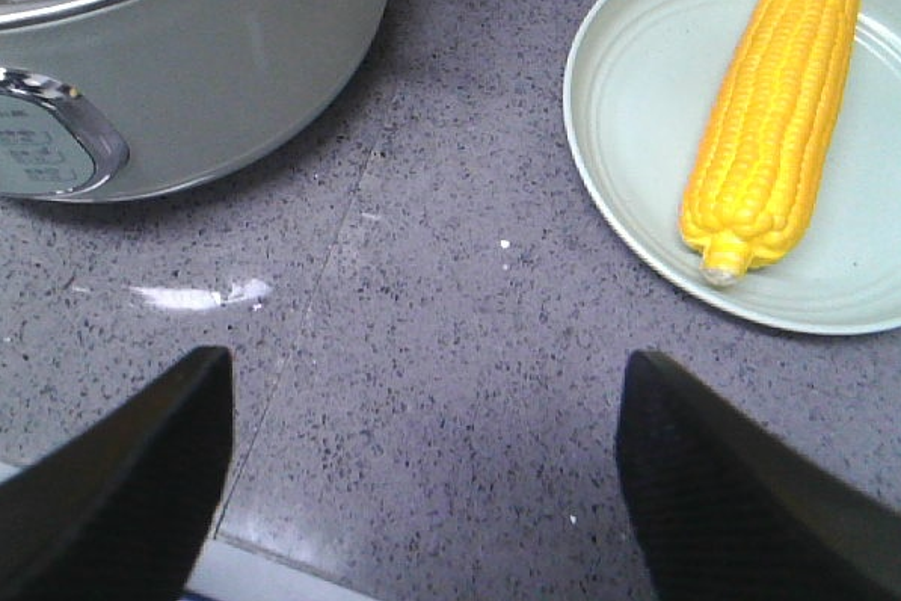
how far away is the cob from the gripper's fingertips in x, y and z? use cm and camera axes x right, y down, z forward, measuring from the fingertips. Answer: [12.6, -4.6, 17.3]
